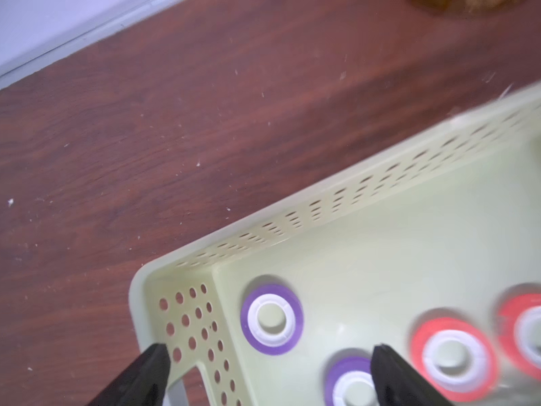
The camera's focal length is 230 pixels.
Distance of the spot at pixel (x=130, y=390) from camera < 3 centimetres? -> nope
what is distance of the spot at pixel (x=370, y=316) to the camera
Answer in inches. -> 6.9 inches
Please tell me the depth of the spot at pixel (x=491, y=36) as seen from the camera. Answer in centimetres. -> 19.4 centimetres
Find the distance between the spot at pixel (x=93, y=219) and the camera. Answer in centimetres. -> 24.7 centimetres
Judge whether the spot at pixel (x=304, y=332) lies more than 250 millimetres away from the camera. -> nope
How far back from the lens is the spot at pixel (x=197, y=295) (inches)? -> 6.7 inches
